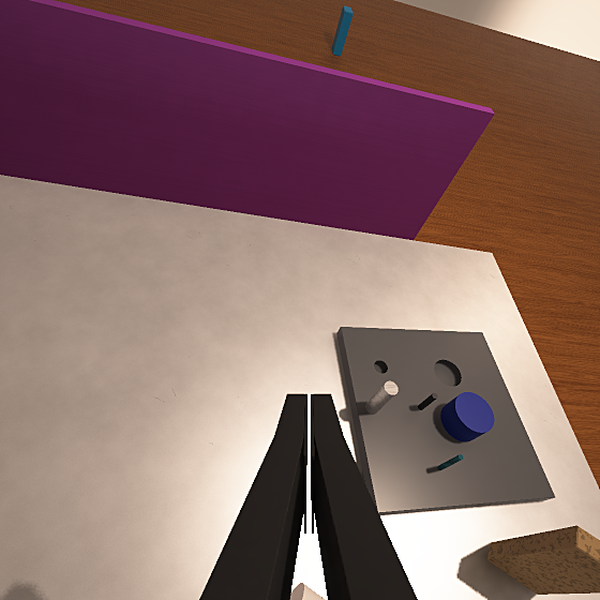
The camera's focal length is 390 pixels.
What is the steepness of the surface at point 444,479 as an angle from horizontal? Approx. 0°.
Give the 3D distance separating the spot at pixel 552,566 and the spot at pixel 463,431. Approx. 12.0 cm.
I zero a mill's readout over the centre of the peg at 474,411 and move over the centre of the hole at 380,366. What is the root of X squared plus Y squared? Approx. 10.0 cm.
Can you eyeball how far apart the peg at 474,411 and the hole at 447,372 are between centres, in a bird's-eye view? Approx. 5.8 cm.
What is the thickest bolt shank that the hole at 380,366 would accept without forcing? Approx. 1.6 cm.
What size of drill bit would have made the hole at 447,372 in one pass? Approx. 3.4 cm.
